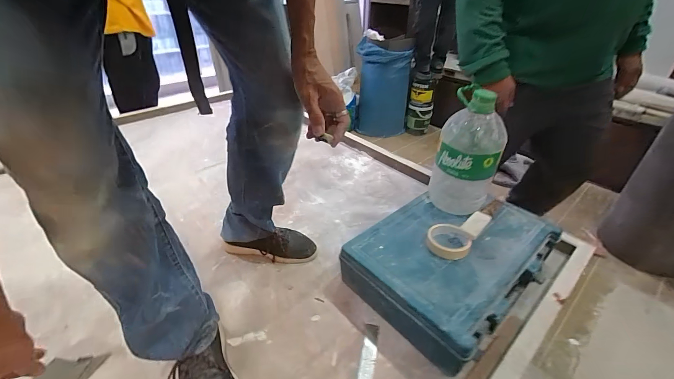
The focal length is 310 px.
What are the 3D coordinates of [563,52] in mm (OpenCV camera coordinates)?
(627, -379, 840)

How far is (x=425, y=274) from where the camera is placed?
25.55 inches

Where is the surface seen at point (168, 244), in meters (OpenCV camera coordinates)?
(-0.255, 0.083, 0.467)

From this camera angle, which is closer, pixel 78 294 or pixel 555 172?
pixel 78 294

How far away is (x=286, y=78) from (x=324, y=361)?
545 mm

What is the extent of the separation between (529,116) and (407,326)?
945mm

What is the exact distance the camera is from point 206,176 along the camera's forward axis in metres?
1.190

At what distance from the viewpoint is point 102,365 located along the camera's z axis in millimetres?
609

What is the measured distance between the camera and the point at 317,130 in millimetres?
479

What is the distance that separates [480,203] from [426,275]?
31.2 cm

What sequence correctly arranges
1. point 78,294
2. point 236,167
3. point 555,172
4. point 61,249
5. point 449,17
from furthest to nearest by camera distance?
point 449,17 > point 555,172 > point 78,294 > point 236,167 > point 61,249

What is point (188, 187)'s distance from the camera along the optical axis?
4.224 feet

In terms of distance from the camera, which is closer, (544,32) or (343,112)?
(343,112)

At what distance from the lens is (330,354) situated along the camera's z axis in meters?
0.624

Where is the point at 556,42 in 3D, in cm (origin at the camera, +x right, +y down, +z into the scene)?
(60.2, -40.2, 83.4)

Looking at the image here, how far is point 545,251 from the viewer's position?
2.652 ft

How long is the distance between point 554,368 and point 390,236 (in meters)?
0.772

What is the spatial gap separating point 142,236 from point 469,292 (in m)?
0.576

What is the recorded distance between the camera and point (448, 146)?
0.742 meters

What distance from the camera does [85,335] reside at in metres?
0.664

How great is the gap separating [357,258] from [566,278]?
1.967ft

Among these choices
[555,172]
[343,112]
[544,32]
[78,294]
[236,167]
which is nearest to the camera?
[343,112]

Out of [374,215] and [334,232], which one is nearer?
[334,232]
